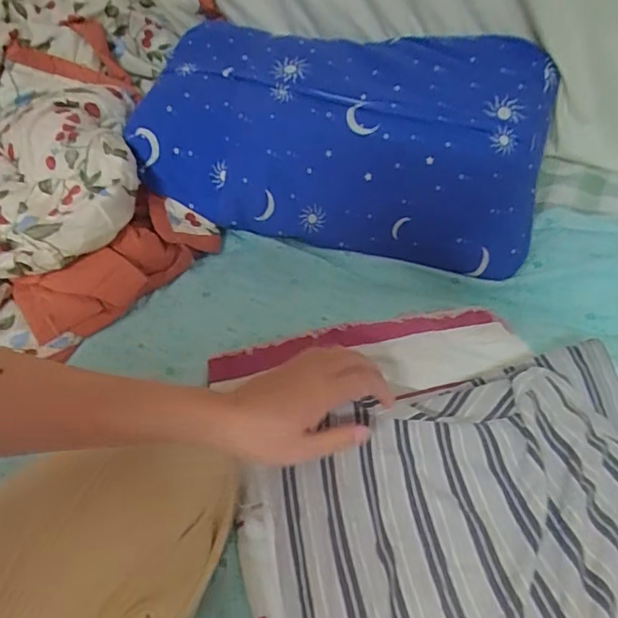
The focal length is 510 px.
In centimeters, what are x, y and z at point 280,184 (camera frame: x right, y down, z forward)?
(-3.9, -17.2, 70.9)

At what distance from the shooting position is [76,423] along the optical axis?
1.146ft

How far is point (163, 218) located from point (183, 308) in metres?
0.166

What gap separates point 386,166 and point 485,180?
0.426ft

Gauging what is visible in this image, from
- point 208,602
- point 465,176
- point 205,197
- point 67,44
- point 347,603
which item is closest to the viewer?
point 347,603

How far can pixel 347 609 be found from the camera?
0.366 metres

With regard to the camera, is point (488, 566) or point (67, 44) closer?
point (488, 566)

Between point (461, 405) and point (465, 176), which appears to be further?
point (465, 176)

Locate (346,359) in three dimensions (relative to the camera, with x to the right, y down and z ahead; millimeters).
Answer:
(31, 41, 417)

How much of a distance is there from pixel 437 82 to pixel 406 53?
0.067m

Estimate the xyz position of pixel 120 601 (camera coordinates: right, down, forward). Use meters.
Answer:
(-0.138, 0.214, 0.375)

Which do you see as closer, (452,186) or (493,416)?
(493,416)

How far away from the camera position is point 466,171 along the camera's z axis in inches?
26.20

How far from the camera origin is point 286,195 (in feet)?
2.336

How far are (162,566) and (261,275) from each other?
382 millimetres

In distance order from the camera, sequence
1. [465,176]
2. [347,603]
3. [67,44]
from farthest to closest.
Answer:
[67,44], [465,176], [347,603]

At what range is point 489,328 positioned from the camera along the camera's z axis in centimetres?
60.6

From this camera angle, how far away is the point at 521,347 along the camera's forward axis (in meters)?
0.596

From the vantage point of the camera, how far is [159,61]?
910 mm

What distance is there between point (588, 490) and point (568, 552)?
0.056 metres

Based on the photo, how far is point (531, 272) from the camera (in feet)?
2.246

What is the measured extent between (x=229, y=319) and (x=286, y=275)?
0.317 feet

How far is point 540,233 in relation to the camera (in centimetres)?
71.2
